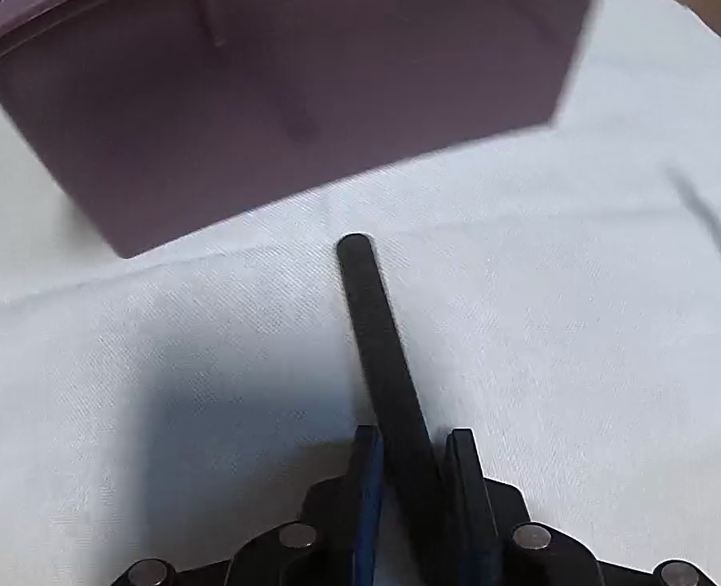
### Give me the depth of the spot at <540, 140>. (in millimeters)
177

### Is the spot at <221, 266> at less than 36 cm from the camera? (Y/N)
Y

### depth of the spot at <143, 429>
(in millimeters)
133

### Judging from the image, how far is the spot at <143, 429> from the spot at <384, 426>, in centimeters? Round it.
7

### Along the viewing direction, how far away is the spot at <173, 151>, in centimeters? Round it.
13

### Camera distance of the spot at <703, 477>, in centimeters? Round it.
11

